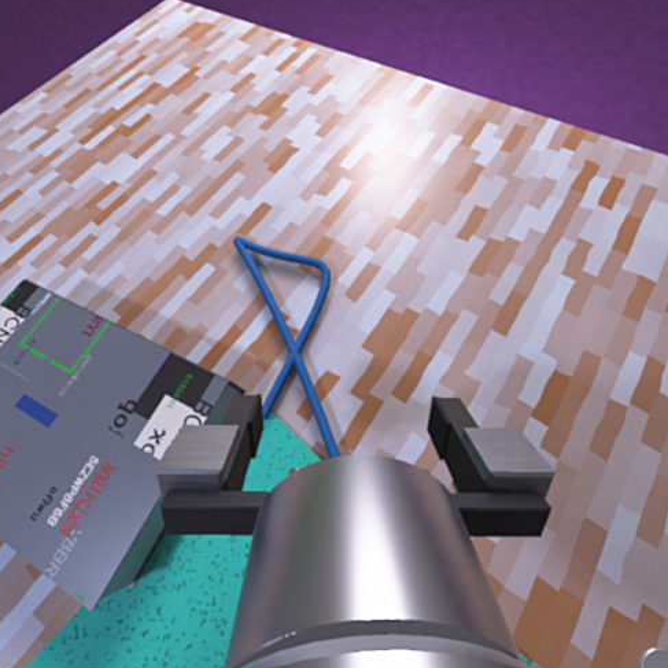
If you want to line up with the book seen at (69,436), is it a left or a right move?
left
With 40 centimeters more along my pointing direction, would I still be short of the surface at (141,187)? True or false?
False
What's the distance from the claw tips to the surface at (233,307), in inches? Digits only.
5.5
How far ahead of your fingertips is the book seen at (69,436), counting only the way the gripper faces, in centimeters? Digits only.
2.7
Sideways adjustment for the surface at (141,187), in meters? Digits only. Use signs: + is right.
-0.182
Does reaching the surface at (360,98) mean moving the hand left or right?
right
